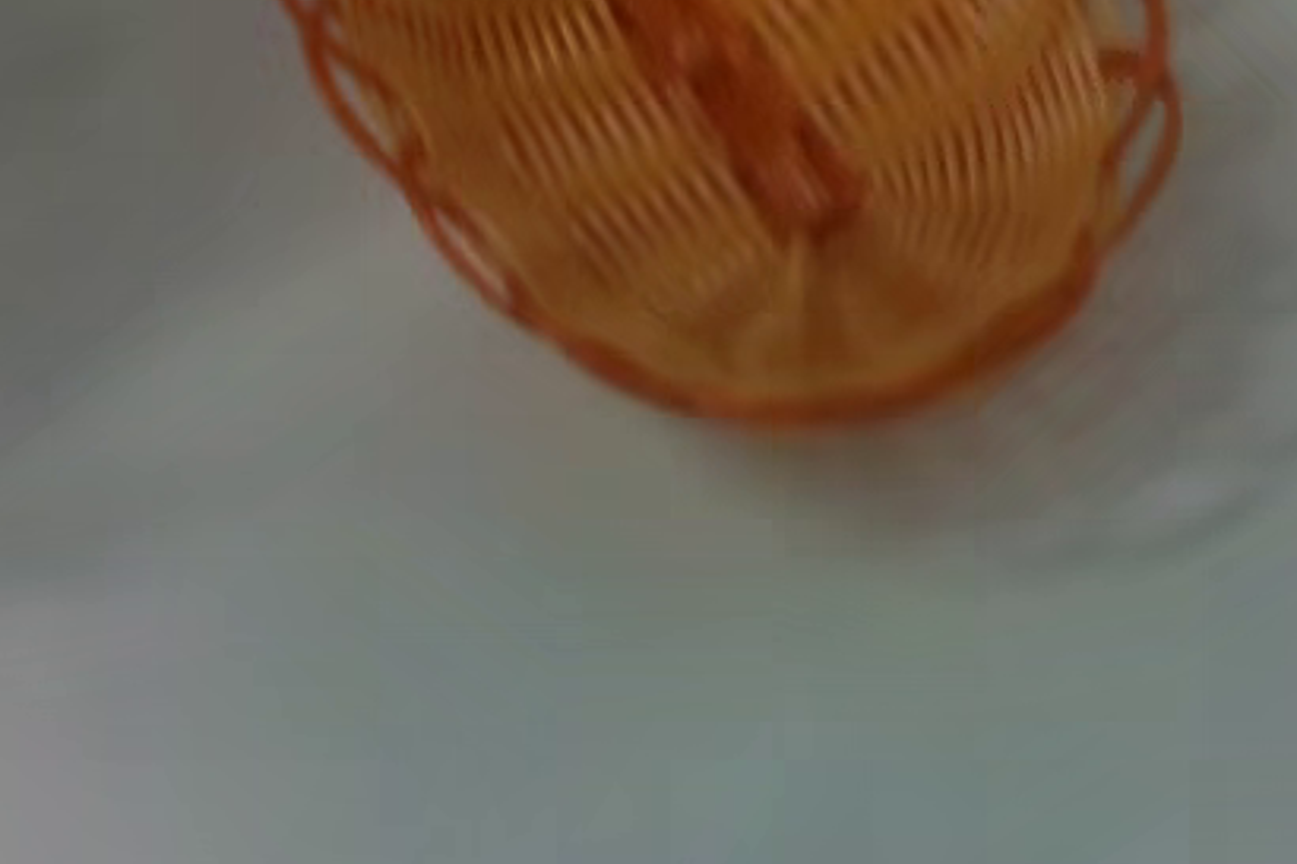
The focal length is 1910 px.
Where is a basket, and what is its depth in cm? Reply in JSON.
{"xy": [789, 188], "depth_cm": 32.8}
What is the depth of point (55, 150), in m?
0.36
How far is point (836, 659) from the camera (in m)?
0.31
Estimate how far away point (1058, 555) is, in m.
0.31
